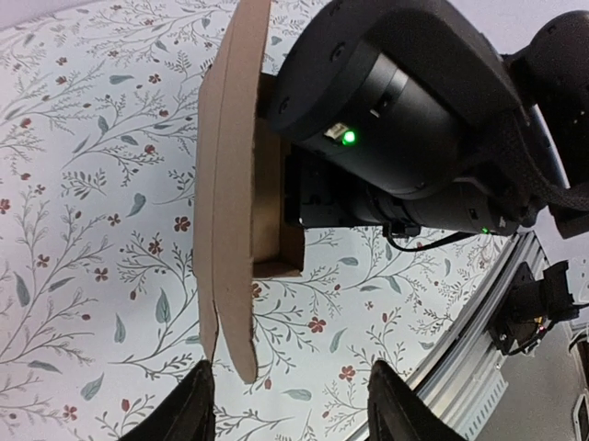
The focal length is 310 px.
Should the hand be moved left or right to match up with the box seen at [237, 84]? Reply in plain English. The answer is left.
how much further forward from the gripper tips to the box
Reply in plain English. Around 63 mm forward.
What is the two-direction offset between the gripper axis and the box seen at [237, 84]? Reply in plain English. It's 22 mm left and 85 mm up in the gripper's frame.
